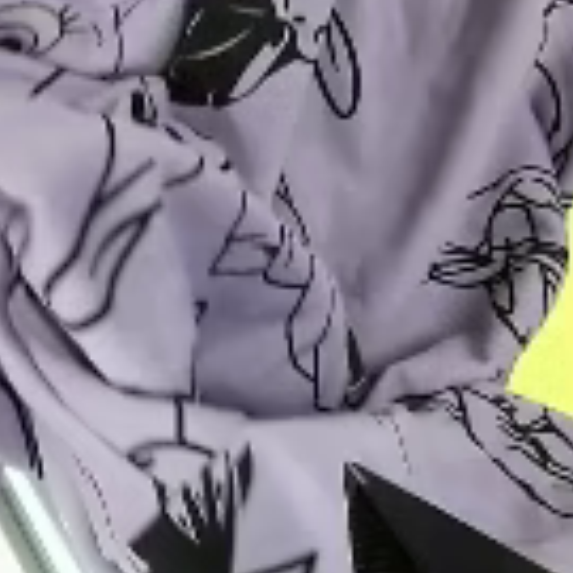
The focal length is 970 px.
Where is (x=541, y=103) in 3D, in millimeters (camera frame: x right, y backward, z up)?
(99, -408, 71)

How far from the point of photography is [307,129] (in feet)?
1.34

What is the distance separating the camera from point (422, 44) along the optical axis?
41.6cm

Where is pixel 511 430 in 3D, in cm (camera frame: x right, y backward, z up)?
(8.0, -35.6, -5.2)

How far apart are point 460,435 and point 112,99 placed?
0.595 feet

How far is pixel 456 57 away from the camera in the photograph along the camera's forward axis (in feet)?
1.35

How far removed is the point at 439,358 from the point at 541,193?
80 mm

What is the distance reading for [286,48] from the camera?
0.39 metres

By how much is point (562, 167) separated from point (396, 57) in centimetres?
7.9

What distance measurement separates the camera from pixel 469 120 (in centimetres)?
40.6

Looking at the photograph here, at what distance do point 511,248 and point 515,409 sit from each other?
6.8 cm

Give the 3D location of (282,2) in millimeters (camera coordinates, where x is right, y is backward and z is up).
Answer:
(-3, -390, 109)

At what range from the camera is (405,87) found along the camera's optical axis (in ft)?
1.36

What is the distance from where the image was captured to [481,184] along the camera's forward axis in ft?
1.32

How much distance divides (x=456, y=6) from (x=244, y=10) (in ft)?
0.29

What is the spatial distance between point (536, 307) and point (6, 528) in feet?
0.84

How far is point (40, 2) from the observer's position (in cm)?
38.4

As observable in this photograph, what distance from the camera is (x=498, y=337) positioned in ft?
1.23
